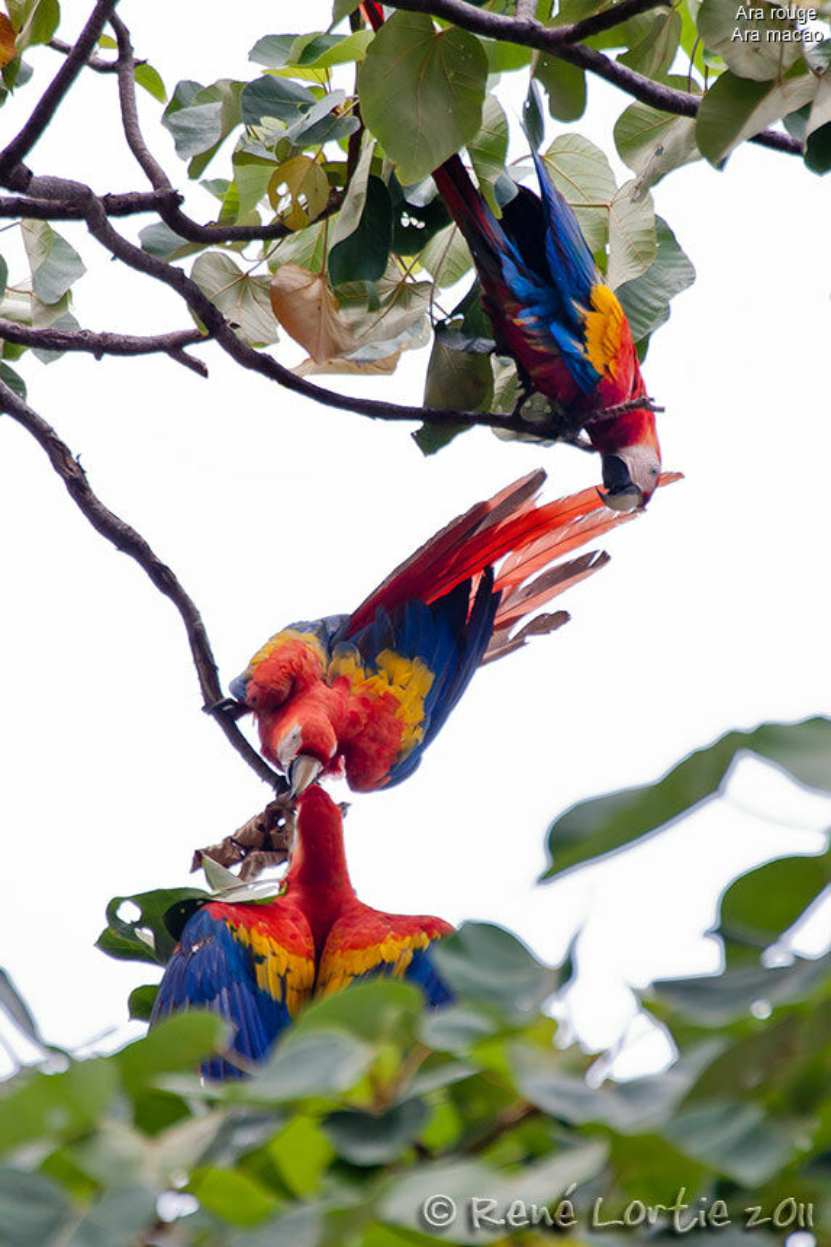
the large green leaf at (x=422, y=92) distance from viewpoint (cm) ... 193.3
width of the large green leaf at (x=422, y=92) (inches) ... 4.7
